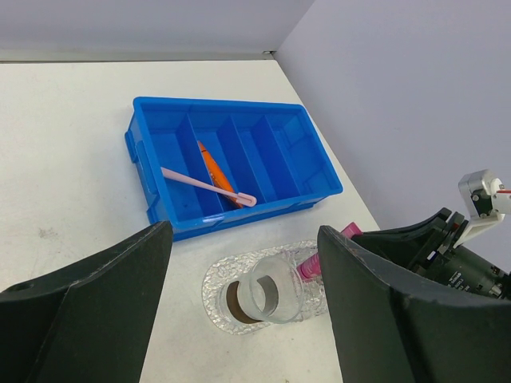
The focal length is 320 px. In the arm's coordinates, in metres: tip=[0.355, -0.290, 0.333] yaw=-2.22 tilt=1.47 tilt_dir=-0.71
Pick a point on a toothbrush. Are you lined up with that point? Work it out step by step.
Toothbrush: at (247, 199)
Where the gripper would land if lowered straight down: (112, 327)
Error right in the image ≈ 0.125 m
Error up in the image ≈ 0.171 m
Image right, in the arm's axes = (cos(yaw), sin(yaw)) = (cos(-2.22), sin(-2.22)) = (-0.605, -0.797)
Image up, in the arm's axes = (-sin(yaw), cos(yaw)) = (0.797, -0.605)
Move = error right × image right + error up × image up = 0.125 × (-0.605, -0.797) + 0.171 × (0.797, -0.605) = (0.061, -0.203) m
Goal = tip + move = (0.355, -0.290) + (0.061, -0.203) = (0.416, -0.493) m
Length of the move = √(0.061² + (-0.203)²) = 0.212 m
Lined up (within 0.02 m)? 0.212 ≥ 0.02, so no
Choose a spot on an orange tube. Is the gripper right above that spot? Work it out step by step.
Orange tube: at (220, 181)
Where the gripper would land if lowered straight down: (112, 327)
Error right in the image ≈ 0.105 m
Error up in the image ≈ 0.228 m
Image right, in the arm's axes = (cos(yaw), sin(yaw)) = (cos(-2.22), sin(-2.22)) = (-0.605, -0.797)
Image up, in the arm's axes = (-sin(yaw), cos(yaw)) = (0.797, -0.605)
Move = error right × image right + error up × image up = 0.105 × (-0.605, -0.797) + 0.228 × (0.797, -0.605) = (0.118, -0.222) m
Goal = tip + move = (0.355, -0.290) + (0.118, -0.222) = (0.473, -0.512) m
Length of the move = √(0.118² + (-0.222)²) = 0.251 m
Lined up (within 0.02 m)? 0.251 ≥ 0.02, so no
